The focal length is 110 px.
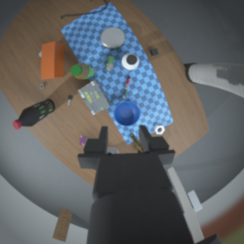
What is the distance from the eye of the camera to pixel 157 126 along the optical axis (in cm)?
44.7

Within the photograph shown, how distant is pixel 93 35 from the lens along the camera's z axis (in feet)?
1.04

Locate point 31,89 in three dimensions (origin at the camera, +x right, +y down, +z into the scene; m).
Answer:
(-0.416, -0.149, 0.381)

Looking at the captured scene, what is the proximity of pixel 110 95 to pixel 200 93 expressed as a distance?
118.8 cm

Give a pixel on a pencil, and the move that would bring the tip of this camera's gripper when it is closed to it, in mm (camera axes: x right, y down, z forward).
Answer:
(126,86), offset (16, -142, 231)

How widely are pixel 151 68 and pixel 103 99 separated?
0.21 m

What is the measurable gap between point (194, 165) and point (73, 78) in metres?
2.00

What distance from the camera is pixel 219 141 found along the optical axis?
4.455ft

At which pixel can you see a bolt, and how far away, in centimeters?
[136, 143], 46.2 centimeters

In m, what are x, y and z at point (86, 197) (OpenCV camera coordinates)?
(-0.688, 1.496, 1.763)

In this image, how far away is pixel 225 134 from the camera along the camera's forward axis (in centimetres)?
131.3

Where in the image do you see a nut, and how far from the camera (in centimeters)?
(160, 130), 46.9 centimeters

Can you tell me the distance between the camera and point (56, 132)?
0.47m

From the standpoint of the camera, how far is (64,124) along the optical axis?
45.4cm

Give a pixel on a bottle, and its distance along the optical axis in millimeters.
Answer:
(130, 61), 269 millimeters

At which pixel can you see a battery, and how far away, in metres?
[109, 63], 0.343 metres

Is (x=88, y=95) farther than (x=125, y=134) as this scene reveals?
No

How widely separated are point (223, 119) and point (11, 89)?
7.452 ft

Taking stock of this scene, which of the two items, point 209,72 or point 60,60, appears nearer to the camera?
point 209,72

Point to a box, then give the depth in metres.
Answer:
[95, 96], 0.355 metres

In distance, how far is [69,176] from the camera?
1494 mm

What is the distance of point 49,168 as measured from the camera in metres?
1.44

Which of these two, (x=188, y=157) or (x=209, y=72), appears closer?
(x=209, y=72)
